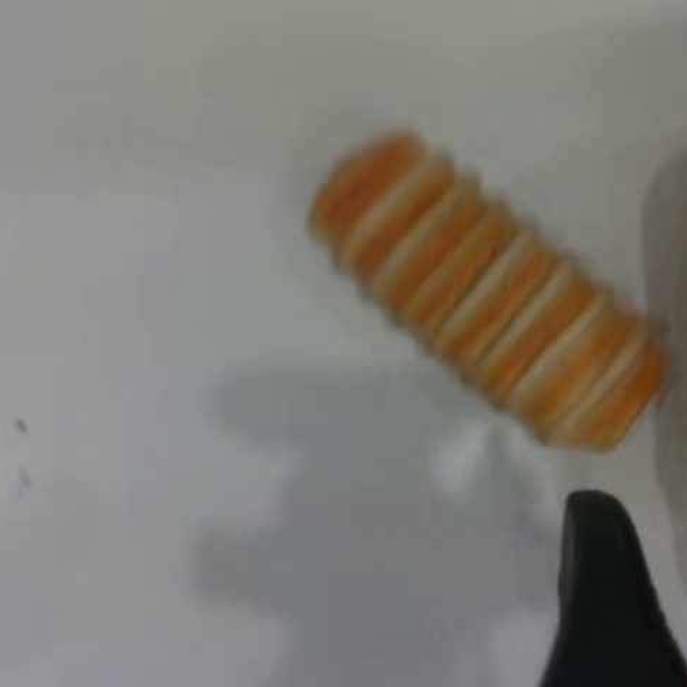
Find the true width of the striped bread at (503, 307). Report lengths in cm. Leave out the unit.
5
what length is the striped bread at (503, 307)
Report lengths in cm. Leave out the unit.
13
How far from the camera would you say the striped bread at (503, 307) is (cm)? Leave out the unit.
29
